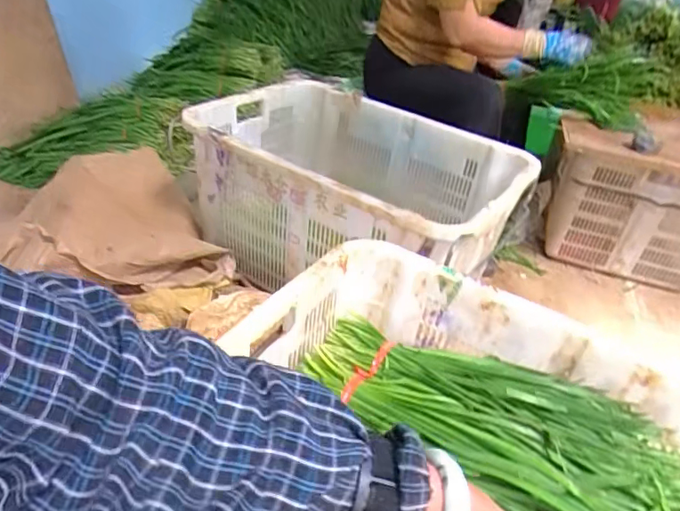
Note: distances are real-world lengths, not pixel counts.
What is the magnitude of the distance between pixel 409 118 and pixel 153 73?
89.9cm

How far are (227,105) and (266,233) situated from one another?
26.4 cm

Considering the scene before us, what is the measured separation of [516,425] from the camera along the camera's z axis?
0.613m

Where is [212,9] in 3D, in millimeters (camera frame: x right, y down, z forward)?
(-431, -830, 1802)

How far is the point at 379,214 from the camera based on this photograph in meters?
0.847

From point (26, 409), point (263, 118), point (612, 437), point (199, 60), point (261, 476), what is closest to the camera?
point (26, 409)

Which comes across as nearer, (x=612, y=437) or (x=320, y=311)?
(x=612, y=437)

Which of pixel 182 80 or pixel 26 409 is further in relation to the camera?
pixel 182 80

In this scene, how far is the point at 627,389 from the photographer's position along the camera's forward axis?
0.671 metres

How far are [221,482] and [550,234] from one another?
1.251 metres

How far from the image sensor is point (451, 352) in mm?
762

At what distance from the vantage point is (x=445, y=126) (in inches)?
44.67

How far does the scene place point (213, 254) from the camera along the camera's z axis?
1091 millimetres

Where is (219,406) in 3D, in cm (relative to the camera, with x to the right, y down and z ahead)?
(-6.4, 8.0, 28.3)

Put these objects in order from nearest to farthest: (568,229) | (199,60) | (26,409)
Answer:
(26,409)
(568,229)
(199,60)

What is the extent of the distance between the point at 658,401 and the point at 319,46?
1358mm

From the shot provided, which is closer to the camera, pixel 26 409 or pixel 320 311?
pixel 26 409

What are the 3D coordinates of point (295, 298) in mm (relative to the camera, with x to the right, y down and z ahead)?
(-54, 53, 655)

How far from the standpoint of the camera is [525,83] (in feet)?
4.190

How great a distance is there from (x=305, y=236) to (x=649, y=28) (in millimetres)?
1109

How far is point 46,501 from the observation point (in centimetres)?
24.0

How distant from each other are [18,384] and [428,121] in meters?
1.044

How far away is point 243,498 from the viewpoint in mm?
281
